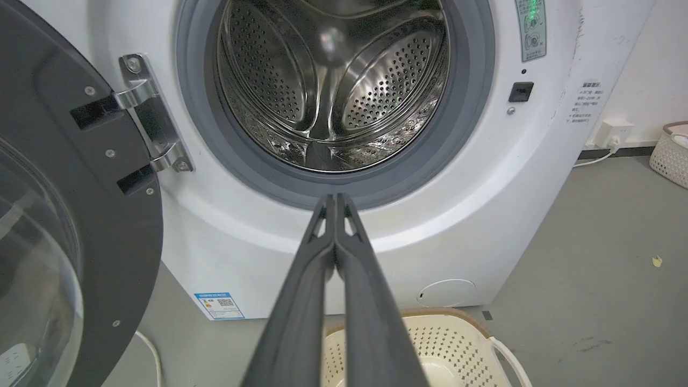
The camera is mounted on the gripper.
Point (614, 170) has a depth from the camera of 91.5cm.
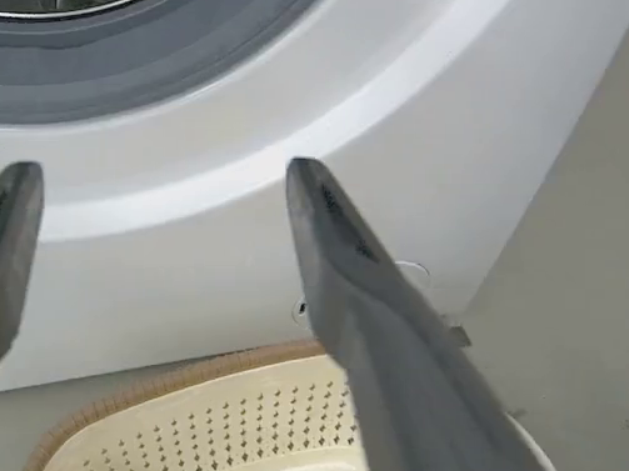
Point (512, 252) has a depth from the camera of 69.2cm.
